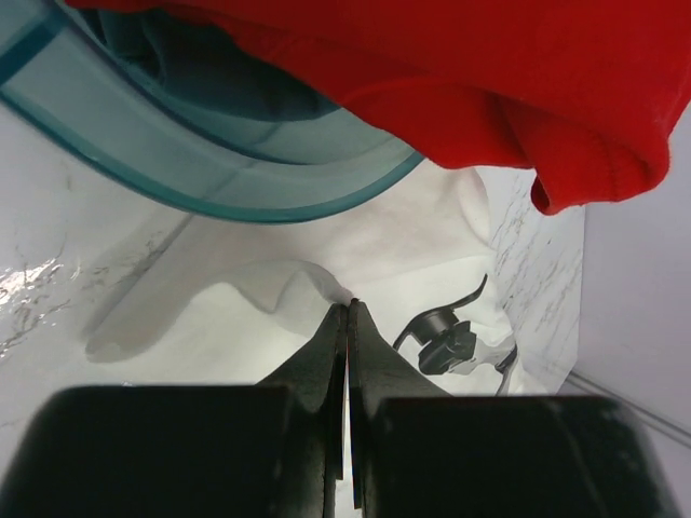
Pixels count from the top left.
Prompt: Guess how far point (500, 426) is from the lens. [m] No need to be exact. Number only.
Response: 0.03

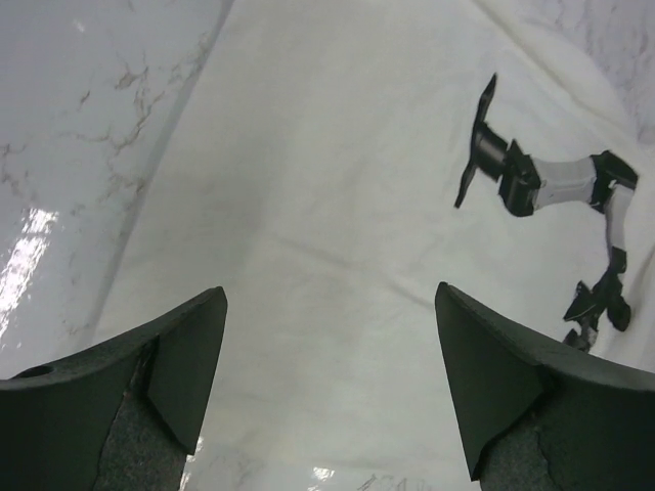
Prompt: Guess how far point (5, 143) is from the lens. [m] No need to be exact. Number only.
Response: 0.18

